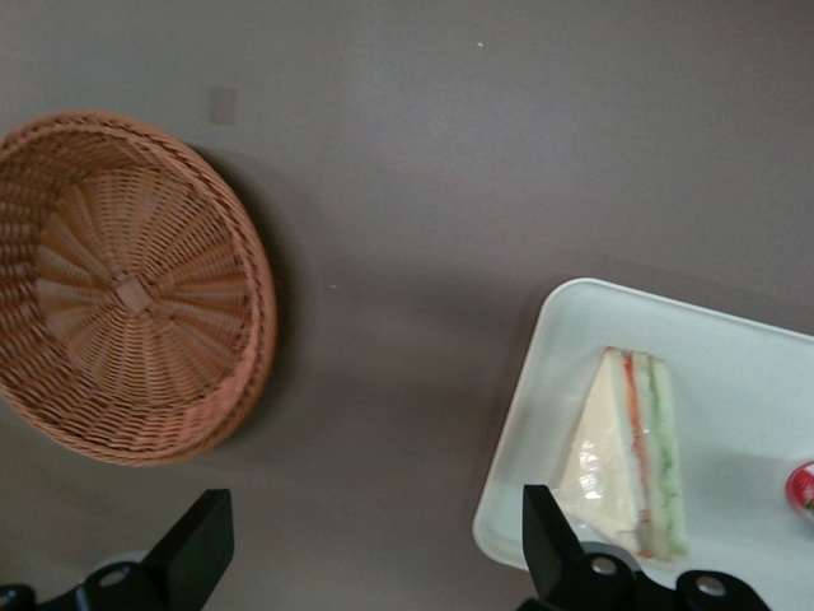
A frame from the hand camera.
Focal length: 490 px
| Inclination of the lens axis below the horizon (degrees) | 76 deg |
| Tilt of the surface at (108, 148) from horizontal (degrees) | 61 deg |
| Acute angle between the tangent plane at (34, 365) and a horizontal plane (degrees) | 60 deg |
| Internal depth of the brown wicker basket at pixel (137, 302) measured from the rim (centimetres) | 4.8 cm |
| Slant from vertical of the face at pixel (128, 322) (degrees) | 87 deg |
